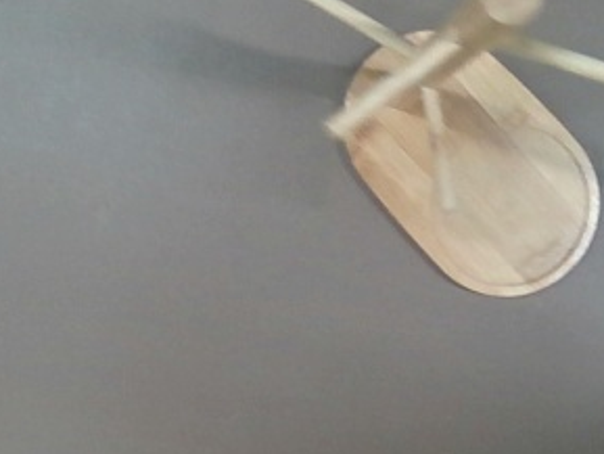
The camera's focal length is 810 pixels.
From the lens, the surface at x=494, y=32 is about 0.352 m away.
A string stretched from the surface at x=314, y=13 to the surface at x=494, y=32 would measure 0.288 m.
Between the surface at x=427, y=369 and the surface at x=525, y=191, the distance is 0.154 m.
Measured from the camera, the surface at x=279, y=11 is 0.621 m away.
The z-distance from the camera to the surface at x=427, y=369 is 0.629 m.
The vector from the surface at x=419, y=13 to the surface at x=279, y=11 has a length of 0.103 m.
